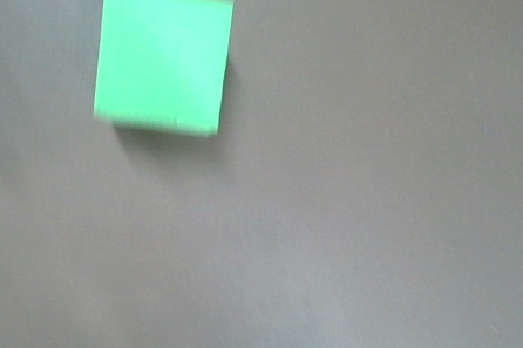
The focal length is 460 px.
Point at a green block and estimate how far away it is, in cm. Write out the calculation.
Pixel: (165, 36)
Opposite edges: (100, 49), (225, 65)
Apparent size = sqrt((225 - 100)**2 + (65 - 49)**2) = 126 px
Physical size ~ 5.9 cm
Depth = focal length * physical size / apparent size = 460 * 5.9 / 126 = 21.5 cm
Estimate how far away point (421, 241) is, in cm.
31.4
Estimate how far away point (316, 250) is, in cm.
30.5
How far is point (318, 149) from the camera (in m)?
0.294
